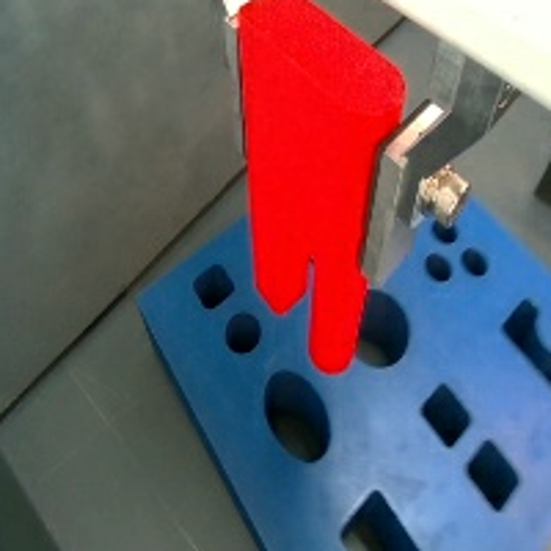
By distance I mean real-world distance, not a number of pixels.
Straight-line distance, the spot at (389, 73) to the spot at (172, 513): 23.6 centimetres.
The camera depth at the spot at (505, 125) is 43.1 centimetres.
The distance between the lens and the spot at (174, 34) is 35.1 centimetres.
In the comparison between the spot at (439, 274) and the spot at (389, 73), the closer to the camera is the spot at (389, 73).
